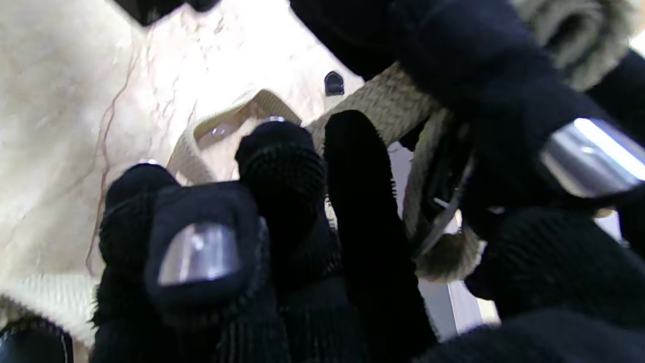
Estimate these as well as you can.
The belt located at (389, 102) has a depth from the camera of eleven centimetres.
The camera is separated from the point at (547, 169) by seven centimetres.
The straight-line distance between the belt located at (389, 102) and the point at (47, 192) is eighteen centimetres.
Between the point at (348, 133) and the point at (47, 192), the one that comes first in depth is the point at (348, 133).
